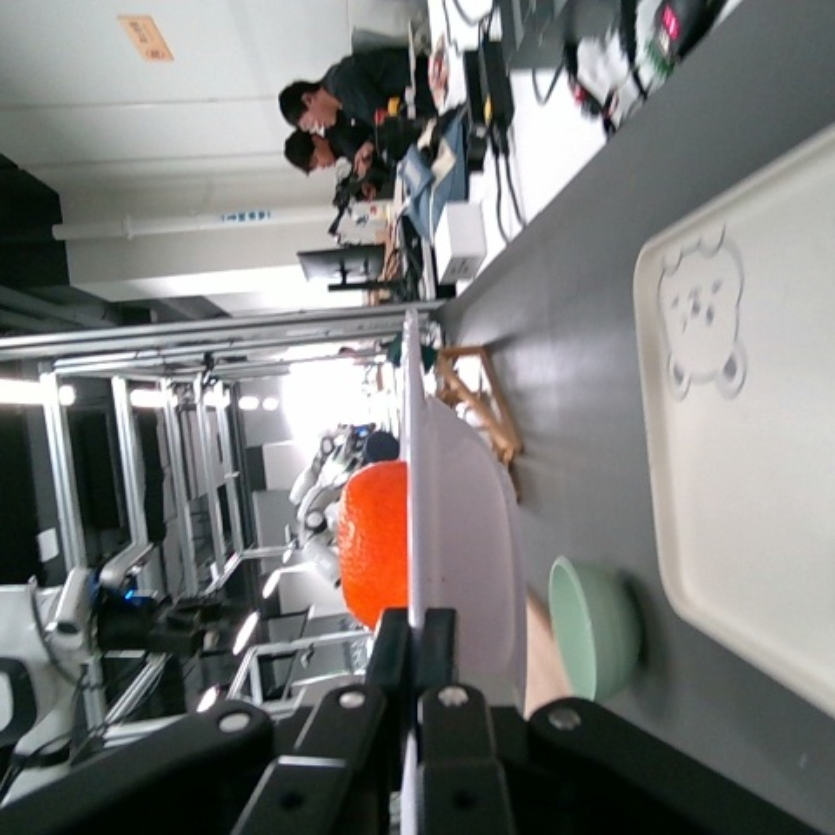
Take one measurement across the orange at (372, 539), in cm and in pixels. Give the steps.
Real size ~ 5.8 cm
Edges: (372, 463), (372, 627)
Size in pixels = 627 - 463 = 164 px
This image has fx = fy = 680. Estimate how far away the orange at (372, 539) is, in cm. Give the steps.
Depth = focal length * real size / size in pixels = 680 * 5.8 / 164 = 24.0 cm
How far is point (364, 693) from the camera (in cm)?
12.0
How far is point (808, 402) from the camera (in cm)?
33.3
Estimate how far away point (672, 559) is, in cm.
49.7
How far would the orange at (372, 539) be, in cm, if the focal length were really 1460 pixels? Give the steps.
Depth = focal length * real size / size in pixels = 1460 * 5.8 / 164 = 51.6 cm
